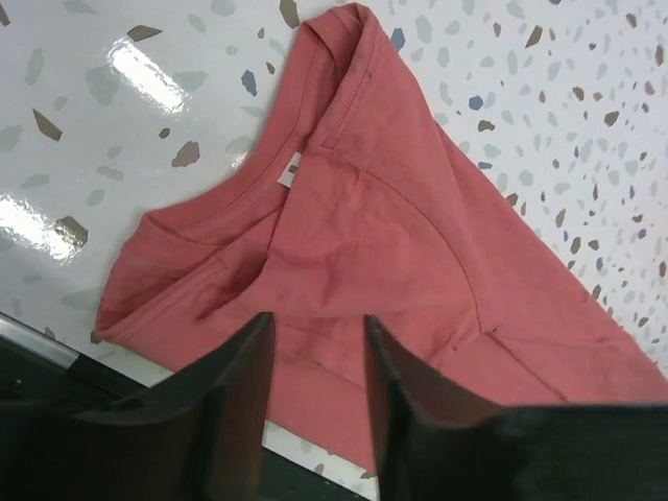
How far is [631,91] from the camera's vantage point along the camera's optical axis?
0.43 meters

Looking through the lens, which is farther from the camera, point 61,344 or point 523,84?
point 523,84

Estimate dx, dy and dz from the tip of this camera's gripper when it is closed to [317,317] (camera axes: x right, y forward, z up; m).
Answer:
(-0.009, 0.161, -0.024)

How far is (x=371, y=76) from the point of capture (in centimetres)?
28.3

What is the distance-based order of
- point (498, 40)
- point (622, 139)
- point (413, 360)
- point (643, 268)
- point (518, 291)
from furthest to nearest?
1. point (643, 268)
2. point (622, 139)
3. point (518, 291)
4. point (498, 40)
5. point (413, 360)

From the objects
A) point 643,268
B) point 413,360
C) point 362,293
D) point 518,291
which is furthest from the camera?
point 643,268

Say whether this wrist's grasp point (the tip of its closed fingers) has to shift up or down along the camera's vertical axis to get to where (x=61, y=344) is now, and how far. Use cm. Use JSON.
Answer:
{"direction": "down", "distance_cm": 3.0}

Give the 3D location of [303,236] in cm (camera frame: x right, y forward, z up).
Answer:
(-2.7, 29.3, 1.3)

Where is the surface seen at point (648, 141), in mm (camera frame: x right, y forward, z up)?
(350, 457, 128)

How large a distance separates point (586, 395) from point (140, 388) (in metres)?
0.47

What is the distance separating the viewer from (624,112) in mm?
432

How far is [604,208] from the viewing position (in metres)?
0.44

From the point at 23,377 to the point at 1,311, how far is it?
0.04 m

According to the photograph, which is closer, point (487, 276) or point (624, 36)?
point (487, 276)

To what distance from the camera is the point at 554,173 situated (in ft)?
1.31

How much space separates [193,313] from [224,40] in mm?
174

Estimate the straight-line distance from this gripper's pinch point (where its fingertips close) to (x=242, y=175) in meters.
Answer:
0.15

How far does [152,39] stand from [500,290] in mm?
342

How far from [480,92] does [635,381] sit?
1.388 ft

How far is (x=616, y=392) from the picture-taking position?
493 mm

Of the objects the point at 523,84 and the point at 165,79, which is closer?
the point at 165,79

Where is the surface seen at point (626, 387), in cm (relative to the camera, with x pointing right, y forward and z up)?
(35.7, 50.2, -16.7)

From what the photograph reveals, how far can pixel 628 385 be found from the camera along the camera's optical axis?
1.651ft

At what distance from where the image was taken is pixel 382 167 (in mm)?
312

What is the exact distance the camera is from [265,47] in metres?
0.27

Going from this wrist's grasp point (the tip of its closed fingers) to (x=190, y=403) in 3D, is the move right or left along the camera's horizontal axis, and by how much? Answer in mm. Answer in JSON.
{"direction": "left", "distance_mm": 18}

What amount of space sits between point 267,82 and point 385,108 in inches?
3.38
